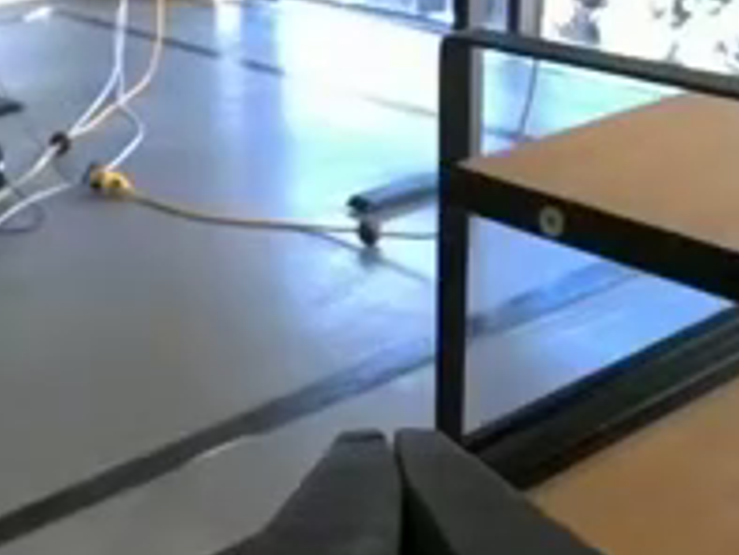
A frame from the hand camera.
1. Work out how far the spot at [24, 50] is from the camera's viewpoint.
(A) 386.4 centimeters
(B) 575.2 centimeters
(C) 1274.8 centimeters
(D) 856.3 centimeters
A
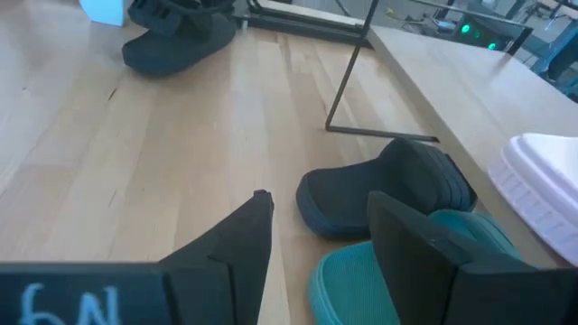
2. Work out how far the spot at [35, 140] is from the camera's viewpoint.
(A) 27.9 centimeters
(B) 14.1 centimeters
A
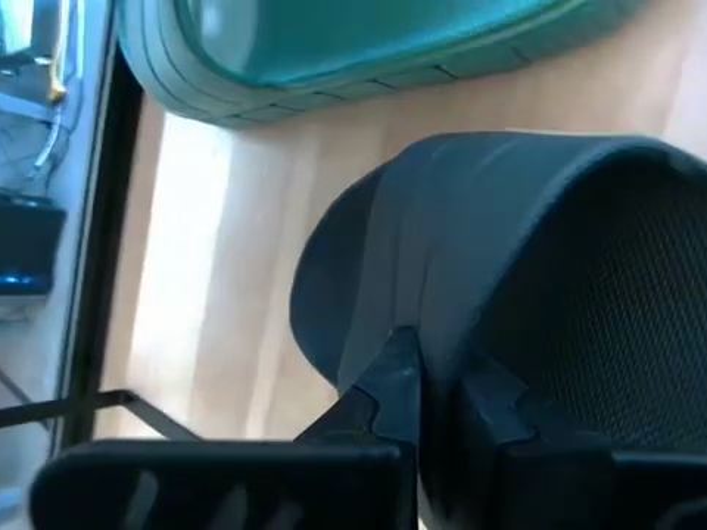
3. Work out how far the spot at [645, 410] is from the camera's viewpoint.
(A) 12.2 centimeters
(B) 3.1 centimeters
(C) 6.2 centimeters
A
